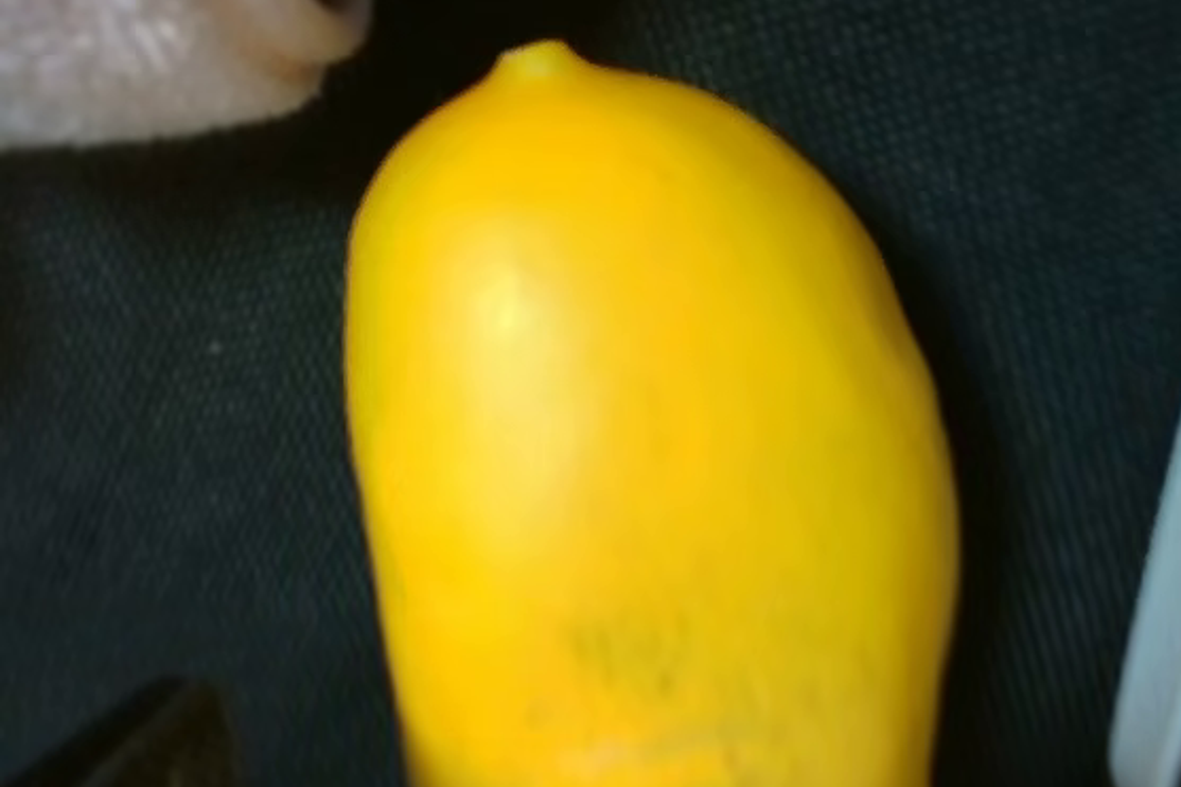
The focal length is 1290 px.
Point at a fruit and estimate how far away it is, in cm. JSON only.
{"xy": [651, 465], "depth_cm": 11.4}
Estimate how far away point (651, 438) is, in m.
0.114
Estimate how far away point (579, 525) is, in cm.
11.4
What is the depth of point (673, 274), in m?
0.115
